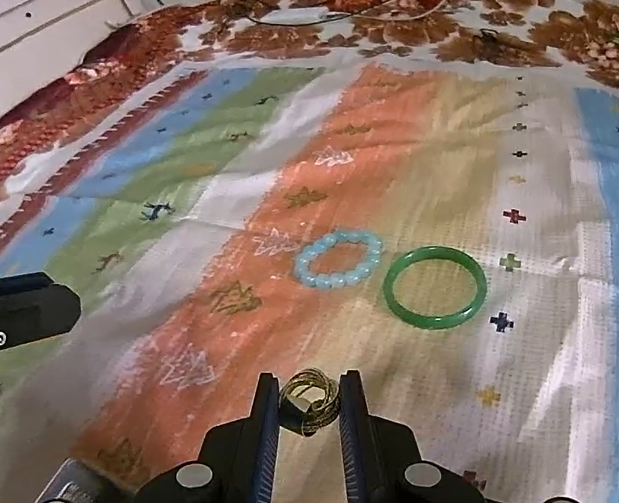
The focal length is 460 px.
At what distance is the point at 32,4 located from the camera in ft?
2.890

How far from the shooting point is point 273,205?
425mm

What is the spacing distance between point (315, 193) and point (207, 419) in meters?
0.238

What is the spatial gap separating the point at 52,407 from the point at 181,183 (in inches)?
11.01

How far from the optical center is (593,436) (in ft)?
0.684

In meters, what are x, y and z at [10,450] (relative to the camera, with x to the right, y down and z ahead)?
(-0.206, 0.132, 0.243)

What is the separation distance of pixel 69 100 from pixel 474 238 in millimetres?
818

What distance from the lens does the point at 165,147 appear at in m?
0.561

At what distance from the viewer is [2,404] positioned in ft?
0.888

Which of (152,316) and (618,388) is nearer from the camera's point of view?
(618,388)

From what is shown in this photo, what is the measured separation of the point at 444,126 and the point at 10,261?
509 millimetres

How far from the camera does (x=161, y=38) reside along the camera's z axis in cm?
95.5

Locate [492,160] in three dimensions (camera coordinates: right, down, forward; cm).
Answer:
(18.2, -9.3, 42.9)

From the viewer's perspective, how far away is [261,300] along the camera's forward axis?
1.097 feet

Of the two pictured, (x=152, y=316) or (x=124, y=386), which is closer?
(x=124, y=386)

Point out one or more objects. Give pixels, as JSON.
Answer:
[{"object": "light blue bead bracelet", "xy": [339, 259]}, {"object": "coiled gold wire bracelet", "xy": [311, 398]}, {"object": "green jade bangle", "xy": [435, 287]}]

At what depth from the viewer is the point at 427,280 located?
0.322 meters

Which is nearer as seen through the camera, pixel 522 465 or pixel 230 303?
pixel 522 465
